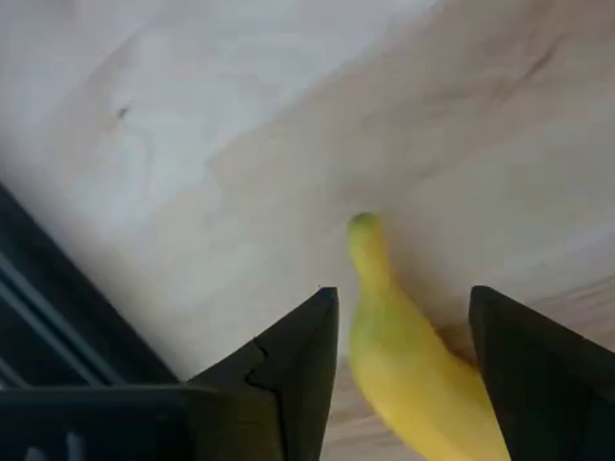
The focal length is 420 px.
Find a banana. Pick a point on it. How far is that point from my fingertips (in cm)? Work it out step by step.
Where the fingertips would meet: at (403, 307), depth ≈ 11.0 cm
Banana: at (402, 348), depth ≈ 13.5 cm
Forward = object depth - fingertip depth = 13.5 - 11.0 = 2.5 cm
Right of the fingertips ≈ 0.2 cm
Down from the fingertips ≈ 1.8 cm
Straight-line distance = sqrt(forward^2 + right^2 + down^2) = sqrt(2.5^2 + 0.2^2 + 1.8^2) = 3.1 cm
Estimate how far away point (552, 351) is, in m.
0.07
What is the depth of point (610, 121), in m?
0.12
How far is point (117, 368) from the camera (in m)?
0.19
